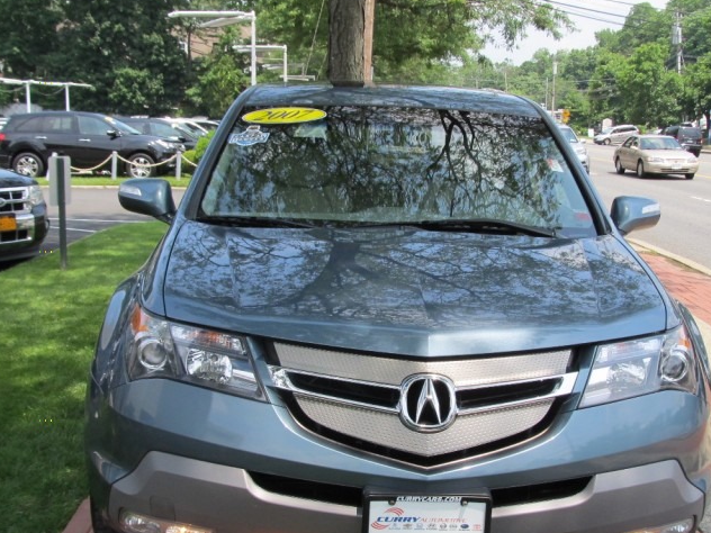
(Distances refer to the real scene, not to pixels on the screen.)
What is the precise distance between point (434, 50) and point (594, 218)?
72.5ft

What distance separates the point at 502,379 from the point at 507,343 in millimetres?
109

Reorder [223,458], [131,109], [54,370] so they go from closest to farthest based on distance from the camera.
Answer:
[223,458]
[54,370]
[131,109]

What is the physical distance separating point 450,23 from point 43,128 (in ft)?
35.9

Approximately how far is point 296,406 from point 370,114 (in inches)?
76.0

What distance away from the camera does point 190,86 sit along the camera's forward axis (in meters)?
57.6

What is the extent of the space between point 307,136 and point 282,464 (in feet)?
6.23

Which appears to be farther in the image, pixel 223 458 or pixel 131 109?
pixel 131 109

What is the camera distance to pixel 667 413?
2.58 meters

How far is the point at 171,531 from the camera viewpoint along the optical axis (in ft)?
8.37

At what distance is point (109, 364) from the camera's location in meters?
2.78

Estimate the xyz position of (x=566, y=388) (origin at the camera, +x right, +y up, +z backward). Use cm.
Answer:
(63, -36, -251)

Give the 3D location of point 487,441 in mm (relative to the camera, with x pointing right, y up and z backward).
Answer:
(384, -508, -2448)

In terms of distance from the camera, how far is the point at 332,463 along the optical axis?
2.40 meters

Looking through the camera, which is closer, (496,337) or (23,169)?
(496,337)

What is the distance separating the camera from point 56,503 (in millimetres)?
3686

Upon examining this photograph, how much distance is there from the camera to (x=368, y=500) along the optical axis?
2398 millimetres

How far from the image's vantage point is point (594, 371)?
8.37 ft

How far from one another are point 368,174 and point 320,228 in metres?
0.49

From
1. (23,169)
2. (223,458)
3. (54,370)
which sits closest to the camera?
(223,458)

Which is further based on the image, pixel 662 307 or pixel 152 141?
pixel 152 141

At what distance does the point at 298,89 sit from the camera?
14.0ft

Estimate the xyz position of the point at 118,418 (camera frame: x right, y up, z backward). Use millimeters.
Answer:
(-717, -463, -2602)
